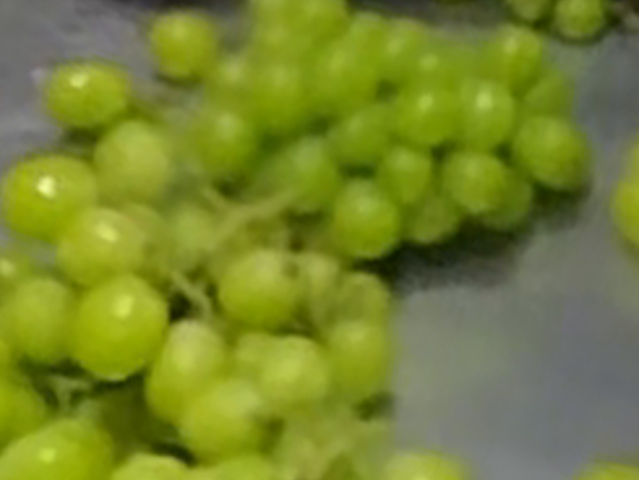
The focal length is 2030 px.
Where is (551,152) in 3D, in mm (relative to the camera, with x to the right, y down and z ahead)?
(80, -30, 701)

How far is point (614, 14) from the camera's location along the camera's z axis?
0.788 meters

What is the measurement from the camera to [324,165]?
2.140ft

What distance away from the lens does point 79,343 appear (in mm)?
599

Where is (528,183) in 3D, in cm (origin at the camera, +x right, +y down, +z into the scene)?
(7.1, -1.9, 69.1)

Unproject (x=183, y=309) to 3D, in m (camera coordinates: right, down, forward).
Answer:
(-0.040, 0.020, 0.592)

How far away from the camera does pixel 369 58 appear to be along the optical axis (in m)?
0.659

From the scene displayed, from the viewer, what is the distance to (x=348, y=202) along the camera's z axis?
2.157ft

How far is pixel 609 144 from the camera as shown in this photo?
76.6 centimetres

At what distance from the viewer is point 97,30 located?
748mm

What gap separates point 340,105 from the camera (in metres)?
0.645

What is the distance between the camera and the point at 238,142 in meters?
0.631
